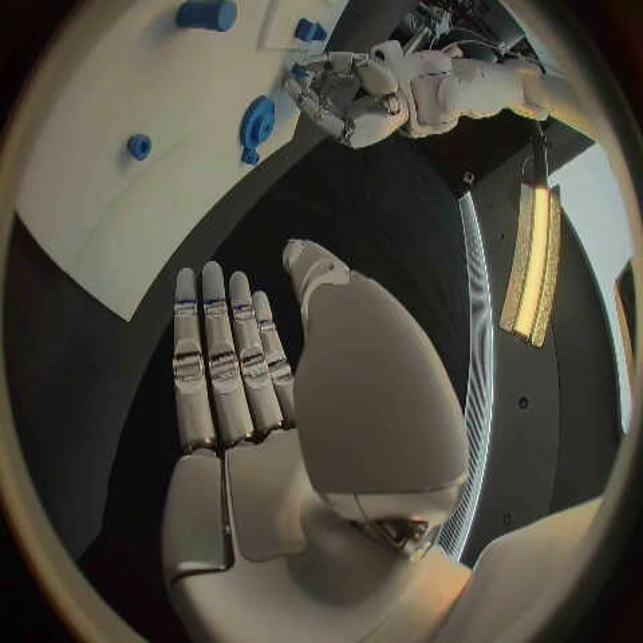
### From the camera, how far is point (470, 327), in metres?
1.560 m

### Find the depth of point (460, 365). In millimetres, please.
1305 mm

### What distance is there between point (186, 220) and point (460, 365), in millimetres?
1892 mm

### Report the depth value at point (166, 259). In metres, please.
0.168 m

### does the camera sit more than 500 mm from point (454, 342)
yes

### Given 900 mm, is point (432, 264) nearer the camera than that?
no

